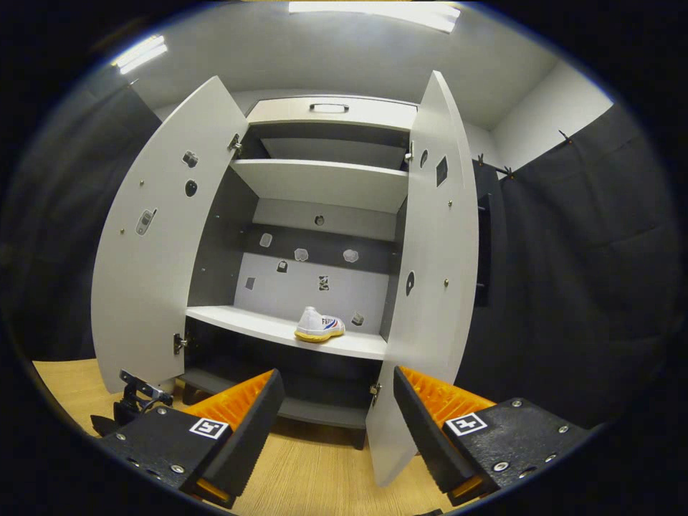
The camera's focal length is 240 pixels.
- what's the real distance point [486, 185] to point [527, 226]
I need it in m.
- The vector from point [486, 185] to point [527, 226] has a length of 0.361 metres.
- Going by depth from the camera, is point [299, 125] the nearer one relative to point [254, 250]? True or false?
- true
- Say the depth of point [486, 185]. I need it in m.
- The distance from the camera to point [486, 185] comes out to 1.072 metres.
